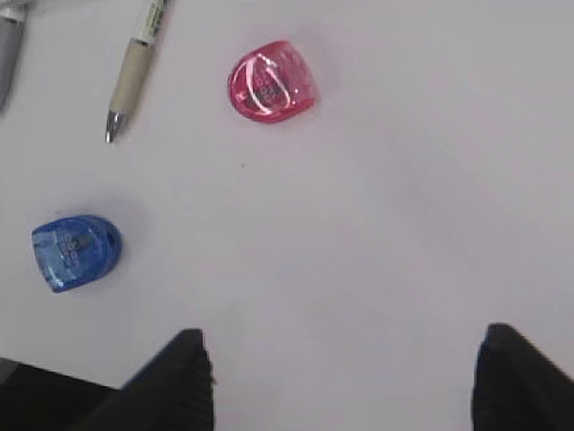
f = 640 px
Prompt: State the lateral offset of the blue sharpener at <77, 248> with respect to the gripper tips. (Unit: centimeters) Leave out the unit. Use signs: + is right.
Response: -13.0

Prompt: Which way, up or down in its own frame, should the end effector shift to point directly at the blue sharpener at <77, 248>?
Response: down

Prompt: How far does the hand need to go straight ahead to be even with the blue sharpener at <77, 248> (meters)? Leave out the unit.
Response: 0.197

